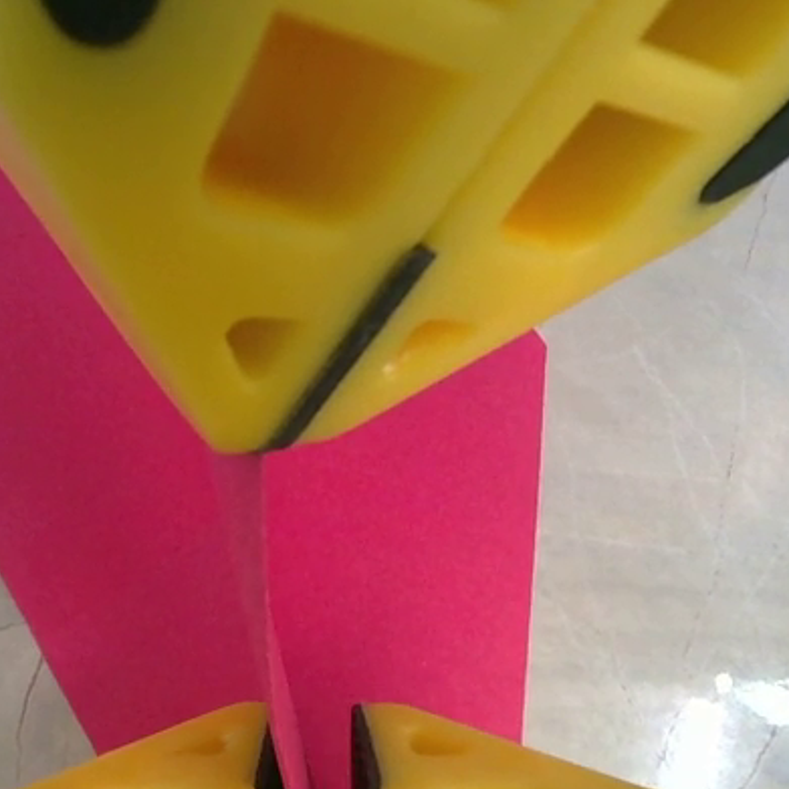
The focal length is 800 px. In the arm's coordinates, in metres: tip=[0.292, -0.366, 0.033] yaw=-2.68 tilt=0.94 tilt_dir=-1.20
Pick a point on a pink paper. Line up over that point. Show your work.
Pink paper: pixel (400, 523)
Where the gripper would land: (306, 758)
Offset right in the picture ≈ 0.014 m
Offset up in the picture ≈ 0.033 m
Picture right, in the arm's axes = (cos(yaw), sin(yaw)) = (cos(-2.68), sin(-2.68)) = (-0.895, -0.445)
Picture up, in the arm's axes = (-sin(yaw), cos(yaw)) = (0.445, -0.895)
Move = offset right · picture right + offset up · picture up = 0.014 · (-0.895, -0.445) + 0.033 · (0.445, -0.895) = (0.002, -0.036) m
Target = tip + move = (0.292, -0.366) + (0.002, -0.036) = (0.294, -0.402) m
Distance to move = √(0.002² + (-0.036)²) = 0.036 m
Lined up before the move (within 0.02 m)? 0.036 ≥ 0.02, so no
